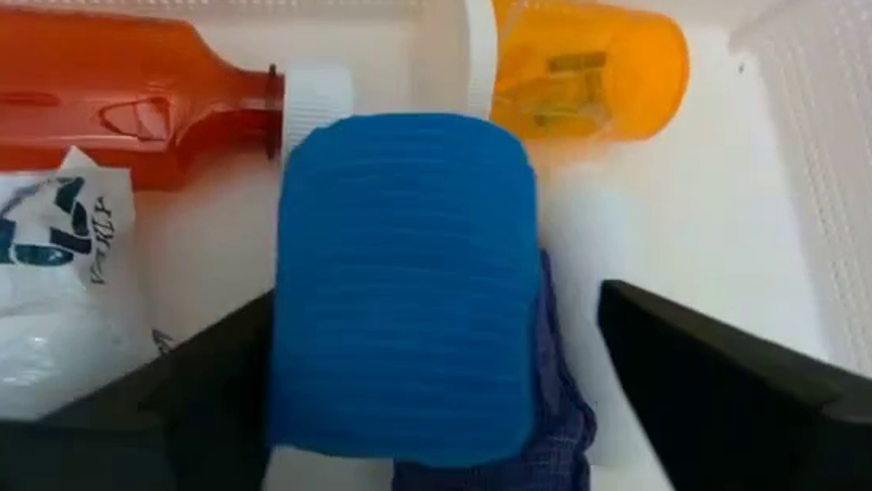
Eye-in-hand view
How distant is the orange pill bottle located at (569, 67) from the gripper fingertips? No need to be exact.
roughly 3in
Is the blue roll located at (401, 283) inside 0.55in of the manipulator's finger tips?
no
